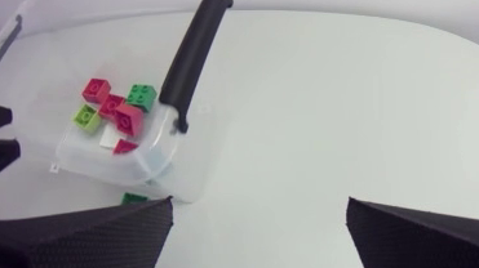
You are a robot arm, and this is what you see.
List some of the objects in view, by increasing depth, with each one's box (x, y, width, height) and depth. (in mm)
1. red toy brick: [83, 79, 28, 25], 355 mm
2. lime green toy brick: [74, 104, 28, 30], 362 mm
3. red toy brick: [98, 94, 27, 27], 370 mm

